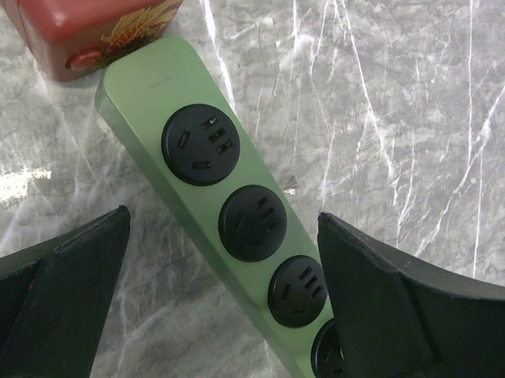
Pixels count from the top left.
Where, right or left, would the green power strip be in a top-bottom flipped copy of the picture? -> left
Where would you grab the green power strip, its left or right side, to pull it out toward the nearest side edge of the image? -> left
